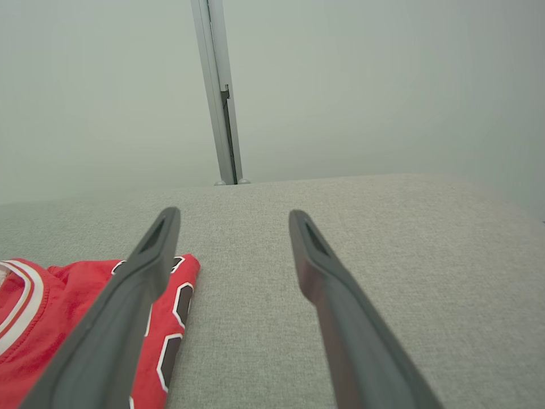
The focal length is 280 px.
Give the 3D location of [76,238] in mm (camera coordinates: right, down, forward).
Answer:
(-268, 47, 345)

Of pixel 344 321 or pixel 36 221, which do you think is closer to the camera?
pixel 344 321

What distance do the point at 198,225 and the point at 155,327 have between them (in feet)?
0.560

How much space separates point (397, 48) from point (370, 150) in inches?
9.10

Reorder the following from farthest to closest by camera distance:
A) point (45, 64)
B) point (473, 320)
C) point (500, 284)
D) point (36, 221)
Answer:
point (45, 64) → point (36, 221) → point (500, 284) → point (473, 320)

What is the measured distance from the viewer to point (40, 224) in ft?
1.283

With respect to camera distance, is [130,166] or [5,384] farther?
[130,166]

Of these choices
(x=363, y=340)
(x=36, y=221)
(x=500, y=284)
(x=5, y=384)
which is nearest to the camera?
(x=363, y=340)

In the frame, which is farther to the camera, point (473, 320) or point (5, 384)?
point (473, 320)

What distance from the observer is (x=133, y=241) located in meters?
0.333

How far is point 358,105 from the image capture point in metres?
0.683

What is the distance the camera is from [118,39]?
599mm

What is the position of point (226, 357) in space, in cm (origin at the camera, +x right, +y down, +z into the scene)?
(-3.5, 11.6, 20.7)

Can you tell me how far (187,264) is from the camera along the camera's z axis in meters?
0.260

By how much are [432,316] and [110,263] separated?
0.294 m

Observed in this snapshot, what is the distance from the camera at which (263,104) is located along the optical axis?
2.240 feet

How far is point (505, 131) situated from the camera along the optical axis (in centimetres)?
70.5

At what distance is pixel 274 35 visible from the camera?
0.609 m

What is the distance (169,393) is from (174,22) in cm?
69.4

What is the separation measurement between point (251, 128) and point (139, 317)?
2.250 ft

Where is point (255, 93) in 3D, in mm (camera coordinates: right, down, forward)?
(-44, -272, 669)

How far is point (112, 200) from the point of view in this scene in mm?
458

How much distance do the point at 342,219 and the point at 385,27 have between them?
48.8cm
